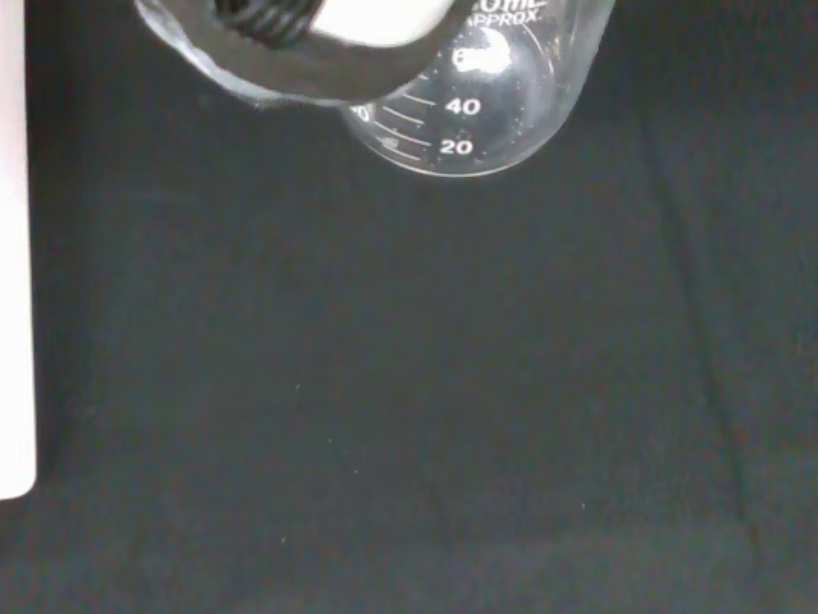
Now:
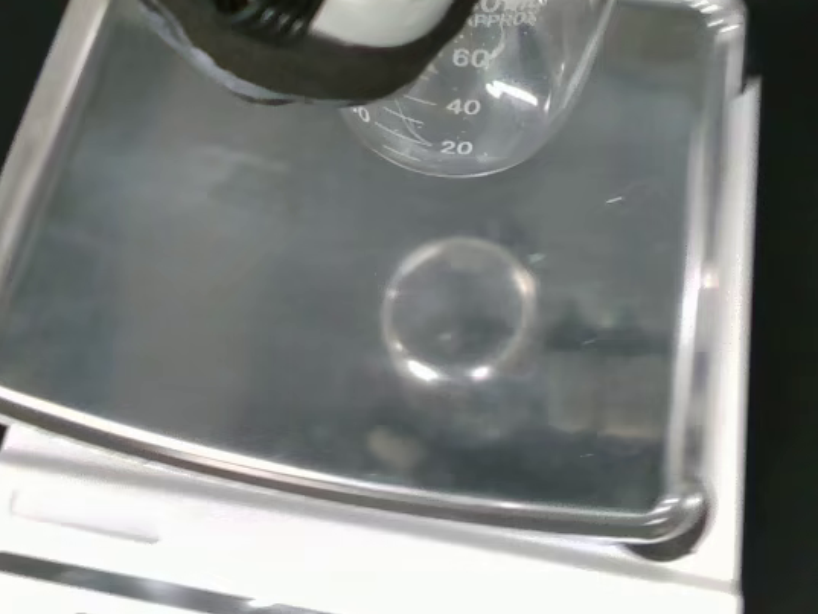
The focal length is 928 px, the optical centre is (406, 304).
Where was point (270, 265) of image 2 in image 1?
out of view
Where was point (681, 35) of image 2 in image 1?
out of view
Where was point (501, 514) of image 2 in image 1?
out of view
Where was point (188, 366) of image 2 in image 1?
out of view
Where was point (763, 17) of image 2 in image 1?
out of view
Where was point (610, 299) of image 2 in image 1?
out of view
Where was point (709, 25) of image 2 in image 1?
out of view
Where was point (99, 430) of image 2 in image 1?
out of view
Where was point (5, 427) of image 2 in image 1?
out of view
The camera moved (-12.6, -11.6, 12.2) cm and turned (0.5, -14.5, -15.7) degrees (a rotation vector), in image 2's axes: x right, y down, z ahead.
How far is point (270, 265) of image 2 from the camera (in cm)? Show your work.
In image 1: out of view, so can't triangulate
Estimated depth ~ 24.4 cm
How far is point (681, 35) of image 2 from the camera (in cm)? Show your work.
In image 1: out of view, so can't triangulate
Estimated depth ~ 26.1 cm
